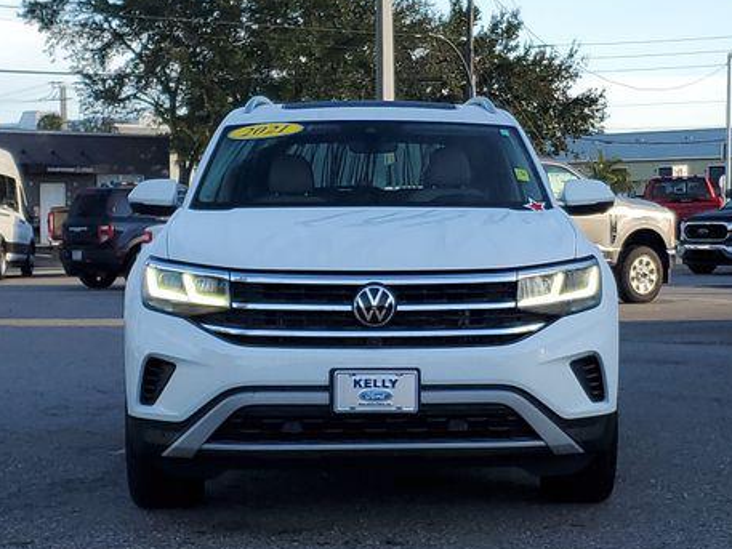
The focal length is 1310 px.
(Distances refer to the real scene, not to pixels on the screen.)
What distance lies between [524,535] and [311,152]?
7.34ft

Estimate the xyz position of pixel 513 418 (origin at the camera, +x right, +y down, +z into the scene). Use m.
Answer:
(0.56, 0.55, 5.01)

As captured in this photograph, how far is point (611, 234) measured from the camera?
17054 mm

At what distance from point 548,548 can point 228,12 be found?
43.5m

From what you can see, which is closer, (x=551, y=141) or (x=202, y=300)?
(x=202, y=300)

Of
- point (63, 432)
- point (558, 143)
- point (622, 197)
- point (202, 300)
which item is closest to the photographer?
point (202, 300)

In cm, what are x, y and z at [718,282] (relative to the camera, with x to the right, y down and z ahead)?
(609, 14, 2249)

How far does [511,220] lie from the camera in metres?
5.66

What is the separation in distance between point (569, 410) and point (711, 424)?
306cm

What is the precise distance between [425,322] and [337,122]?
1.98 m

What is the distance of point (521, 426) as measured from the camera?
5.04 m

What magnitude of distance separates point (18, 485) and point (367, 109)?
8.46 ft

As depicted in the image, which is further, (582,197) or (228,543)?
(582,197)

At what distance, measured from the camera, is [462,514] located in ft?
18.7

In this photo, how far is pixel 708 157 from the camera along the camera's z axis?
77645mm

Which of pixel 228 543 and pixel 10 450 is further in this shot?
pixel 10 450

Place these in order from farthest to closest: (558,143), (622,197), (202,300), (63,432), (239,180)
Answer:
(558,143) → (622,197) → (63,432) → (239,180) → (202,300)

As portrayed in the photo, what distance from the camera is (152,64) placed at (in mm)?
47926

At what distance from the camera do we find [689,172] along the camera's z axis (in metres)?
77.3

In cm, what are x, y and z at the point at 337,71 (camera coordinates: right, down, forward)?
(-103, -732, 4728)

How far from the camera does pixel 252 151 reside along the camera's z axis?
258 inches

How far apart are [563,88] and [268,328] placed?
44.8 m

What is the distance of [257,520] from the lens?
5.64 m
